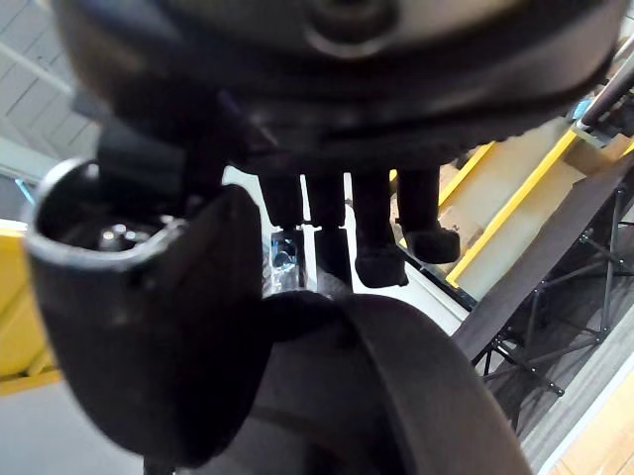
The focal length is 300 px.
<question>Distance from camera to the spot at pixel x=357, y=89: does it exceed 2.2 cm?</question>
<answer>yep</answer>
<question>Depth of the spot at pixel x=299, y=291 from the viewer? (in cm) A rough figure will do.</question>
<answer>around 8 cm</answer>
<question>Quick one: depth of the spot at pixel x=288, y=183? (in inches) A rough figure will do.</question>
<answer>around 5 in</answer>
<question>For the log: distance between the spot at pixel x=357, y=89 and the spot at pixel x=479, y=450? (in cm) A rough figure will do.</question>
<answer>around 7 cm</answer>
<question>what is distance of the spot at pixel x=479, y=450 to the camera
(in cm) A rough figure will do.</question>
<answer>around 6 cm</answer>
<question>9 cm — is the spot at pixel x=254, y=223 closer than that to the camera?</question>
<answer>yep</answer>
